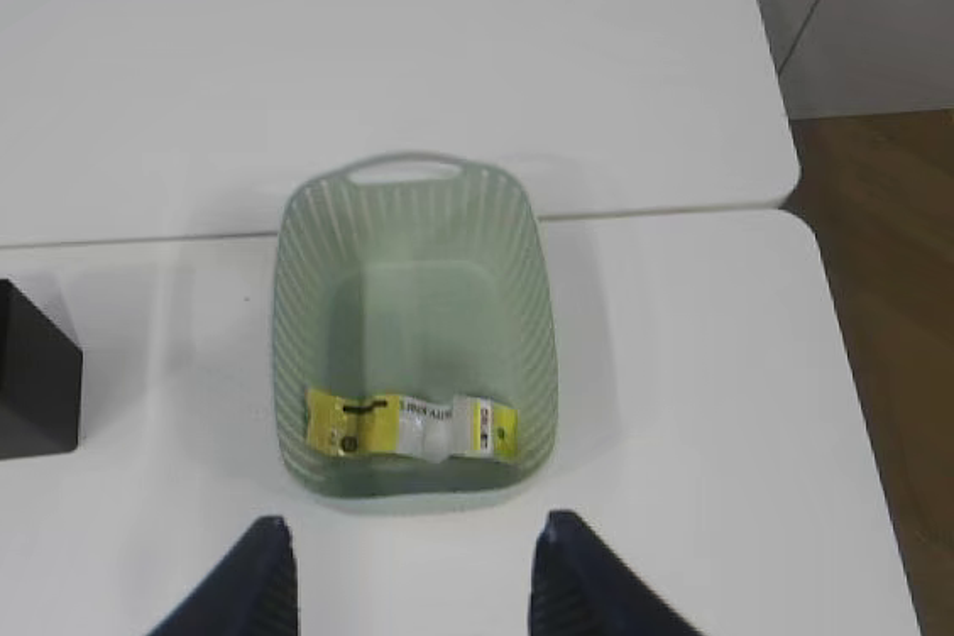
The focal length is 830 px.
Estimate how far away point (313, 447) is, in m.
0.501
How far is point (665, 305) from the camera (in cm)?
55.1
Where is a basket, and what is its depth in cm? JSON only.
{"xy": [410, 281], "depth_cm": 56.7}
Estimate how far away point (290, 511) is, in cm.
50.9
